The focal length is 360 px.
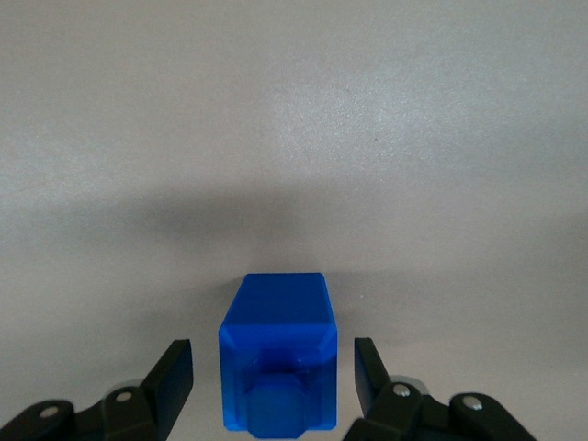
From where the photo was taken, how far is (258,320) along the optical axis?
143mm

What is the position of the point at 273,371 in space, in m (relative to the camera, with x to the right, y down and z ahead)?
(-0.010, 0.058, 0.136)

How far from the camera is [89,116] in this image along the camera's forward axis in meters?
0.19

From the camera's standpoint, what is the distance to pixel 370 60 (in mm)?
183

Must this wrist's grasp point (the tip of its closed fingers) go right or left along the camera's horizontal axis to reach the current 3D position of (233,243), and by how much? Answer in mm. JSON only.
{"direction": "left", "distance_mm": 26}

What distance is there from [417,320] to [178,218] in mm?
148

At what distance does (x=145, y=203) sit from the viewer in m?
0.19

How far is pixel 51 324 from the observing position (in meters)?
0.20

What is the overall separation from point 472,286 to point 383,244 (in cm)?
5.8

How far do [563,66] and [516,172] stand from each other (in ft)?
0.19

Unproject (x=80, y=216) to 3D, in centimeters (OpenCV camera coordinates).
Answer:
(-12.1, -0.3, 19.5)

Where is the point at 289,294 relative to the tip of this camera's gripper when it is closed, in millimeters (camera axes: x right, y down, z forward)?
(6, -18, 15)

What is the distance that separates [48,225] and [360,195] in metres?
0.17

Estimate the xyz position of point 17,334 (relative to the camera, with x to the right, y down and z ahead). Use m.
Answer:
(-0.164, 0.067, 0.206)

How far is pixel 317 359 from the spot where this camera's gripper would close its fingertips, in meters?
0.03

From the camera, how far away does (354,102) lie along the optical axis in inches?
7.33

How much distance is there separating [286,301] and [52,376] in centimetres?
16.0

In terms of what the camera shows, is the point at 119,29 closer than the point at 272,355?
No

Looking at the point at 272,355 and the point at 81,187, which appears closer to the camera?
the point at 272,355

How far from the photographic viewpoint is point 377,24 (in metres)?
0.18

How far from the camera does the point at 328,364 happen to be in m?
0.14

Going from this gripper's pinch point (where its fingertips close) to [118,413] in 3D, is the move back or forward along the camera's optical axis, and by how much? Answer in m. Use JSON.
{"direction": "back", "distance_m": 0.061}

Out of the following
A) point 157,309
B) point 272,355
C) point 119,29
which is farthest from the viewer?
point 157,309

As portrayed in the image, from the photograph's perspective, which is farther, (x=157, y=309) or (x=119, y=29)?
(x=157, y=309)

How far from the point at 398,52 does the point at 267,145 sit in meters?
0.08

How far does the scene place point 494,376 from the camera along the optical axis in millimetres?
212

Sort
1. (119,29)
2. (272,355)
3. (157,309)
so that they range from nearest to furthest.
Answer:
(272,355), (119,29), (157,309)
